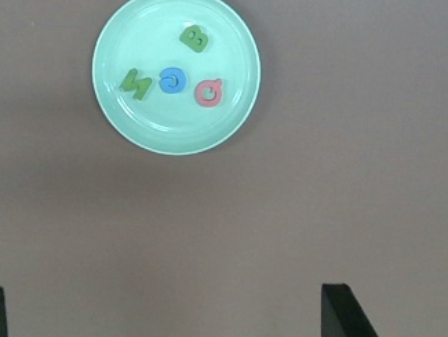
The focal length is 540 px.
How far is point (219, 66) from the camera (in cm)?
64.5
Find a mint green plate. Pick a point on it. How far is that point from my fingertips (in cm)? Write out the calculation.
Where the fingertips would meet: pixel (163, 294), depth ≈ 16.4 cm
Mint green plate: pixel (175, 62), depth ≈ 64.7 cm
Forward = object depth - fingertip depth = 64.7 - 16.4 = 48.3 cm
Right of the fingertips ≈ -1.7 cm
Down from the fingertips ≈ -10.5 cm
Straight-line distance = √(forward² + right² + down²) = √(48.3² + (-1.7)² + (-10.5)²) = 49.5 cm
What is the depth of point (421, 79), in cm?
63.8
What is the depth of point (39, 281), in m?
0.707
